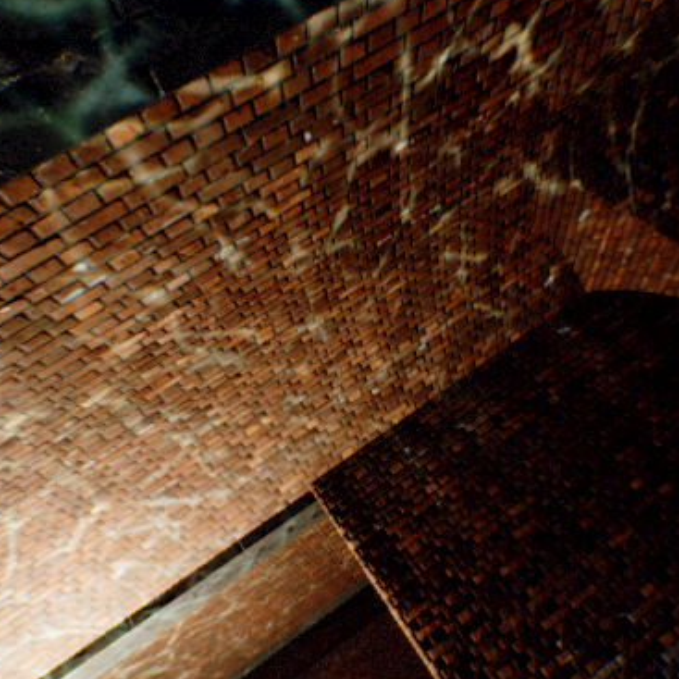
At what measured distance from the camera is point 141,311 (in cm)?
347

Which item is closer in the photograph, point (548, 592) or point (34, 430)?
point (34, 430)

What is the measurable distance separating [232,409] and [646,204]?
424 centimetres

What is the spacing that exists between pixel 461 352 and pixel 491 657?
284 centimetres

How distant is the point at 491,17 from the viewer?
129 inches

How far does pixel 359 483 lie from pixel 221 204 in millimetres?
3523

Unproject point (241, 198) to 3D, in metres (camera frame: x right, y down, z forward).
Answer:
(-0.51, -0.73, 3.22)

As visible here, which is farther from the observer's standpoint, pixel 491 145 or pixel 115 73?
pixel 491 145

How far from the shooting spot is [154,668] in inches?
325

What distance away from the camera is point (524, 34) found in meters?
3.58

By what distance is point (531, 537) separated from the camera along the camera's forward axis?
529cm

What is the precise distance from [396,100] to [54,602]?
4.82 metres

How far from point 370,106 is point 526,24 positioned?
1092 millimetres

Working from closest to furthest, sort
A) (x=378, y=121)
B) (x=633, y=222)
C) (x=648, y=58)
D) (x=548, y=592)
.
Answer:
(x=378, y=121), (x=648, y=58), (x=548, y=592), (x=633, y=222)

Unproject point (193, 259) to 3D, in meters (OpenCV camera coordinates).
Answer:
(-0.81, -0.43, 3.39)

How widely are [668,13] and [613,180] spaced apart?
1.40 m

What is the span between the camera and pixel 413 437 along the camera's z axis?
5.99 meters

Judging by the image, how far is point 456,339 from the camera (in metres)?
5.83

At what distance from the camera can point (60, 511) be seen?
4416mm

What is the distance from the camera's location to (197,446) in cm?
481

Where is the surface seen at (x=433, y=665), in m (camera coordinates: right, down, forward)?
(0.82, 2.82, 4.87)

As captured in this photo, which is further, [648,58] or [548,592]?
[548,592]

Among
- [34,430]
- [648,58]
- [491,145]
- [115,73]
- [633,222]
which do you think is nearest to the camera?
[115,73]
